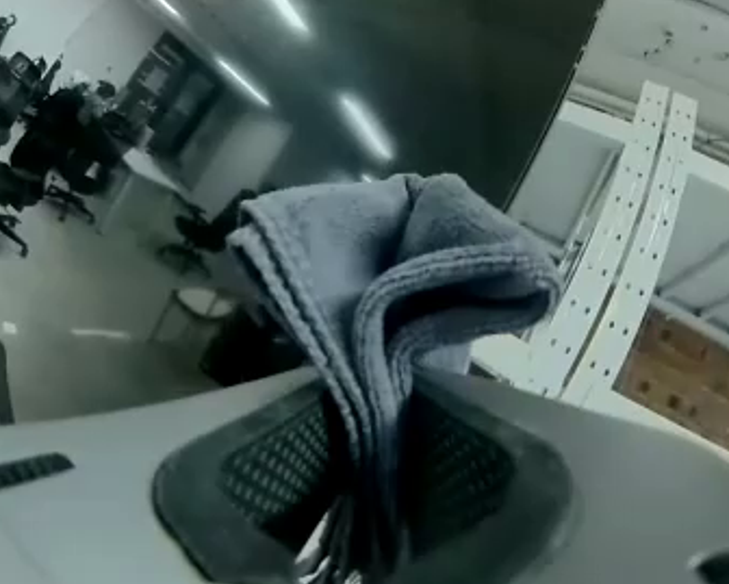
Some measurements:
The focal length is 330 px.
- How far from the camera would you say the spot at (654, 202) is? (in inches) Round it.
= 15
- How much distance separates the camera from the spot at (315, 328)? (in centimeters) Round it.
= 9
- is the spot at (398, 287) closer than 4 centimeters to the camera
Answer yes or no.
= No
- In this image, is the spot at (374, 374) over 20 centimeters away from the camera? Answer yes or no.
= No
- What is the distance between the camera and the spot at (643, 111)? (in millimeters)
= 412
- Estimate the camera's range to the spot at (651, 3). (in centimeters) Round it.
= 54
